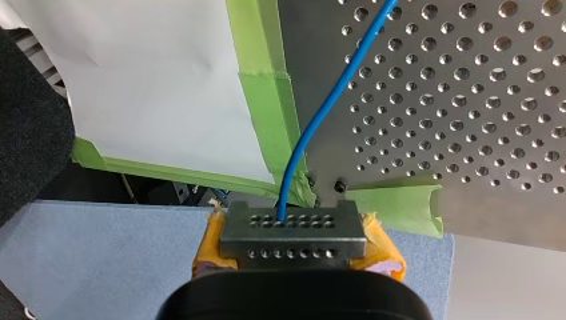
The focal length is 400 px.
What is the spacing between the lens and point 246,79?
0.320 metres

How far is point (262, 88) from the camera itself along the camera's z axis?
1.050 feet

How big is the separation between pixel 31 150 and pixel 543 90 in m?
0.484

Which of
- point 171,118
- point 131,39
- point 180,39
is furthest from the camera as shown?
point 171,118

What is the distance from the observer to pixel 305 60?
0.944 feet

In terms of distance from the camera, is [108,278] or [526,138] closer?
[526,138]

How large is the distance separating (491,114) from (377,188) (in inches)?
4.47

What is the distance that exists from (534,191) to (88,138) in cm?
46.4

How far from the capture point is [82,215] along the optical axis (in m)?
0.479

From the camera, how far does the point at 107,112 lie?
43.9 cm

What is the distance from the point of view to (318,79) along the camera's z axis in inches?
11.60

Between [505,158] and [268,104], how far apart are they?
0.589 feet

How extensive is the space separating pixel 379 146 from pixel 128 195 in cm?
69.1

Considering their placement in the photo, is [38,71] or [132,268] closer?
[38,71]

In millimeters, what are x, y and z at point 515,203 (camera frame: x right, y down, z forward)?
(175, 24, 306)

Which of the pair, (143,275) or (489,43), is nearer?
(489,43)

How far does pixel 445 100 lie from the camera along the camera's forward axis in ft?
0.881

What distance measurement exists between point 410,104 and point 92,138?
1.238 ft

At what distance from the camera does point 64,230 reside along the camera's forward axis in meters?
0.503

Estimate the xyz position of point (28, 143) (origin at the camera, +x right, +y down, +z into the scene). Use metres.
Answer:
(-0.284, -0.031, 0.447)

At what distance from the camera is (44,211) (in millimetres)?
491

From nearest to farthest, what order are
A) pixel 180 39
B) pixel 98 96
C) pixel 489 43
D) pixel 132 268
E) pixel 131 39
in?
pixel 489 43 → pixel 180 39 → pixel 131 39 → pixel 98 96 → pixel 132 268

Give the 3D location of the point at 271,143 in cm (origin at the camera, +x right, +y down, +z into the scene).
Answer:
(-1.2, -2.5, 36.2)
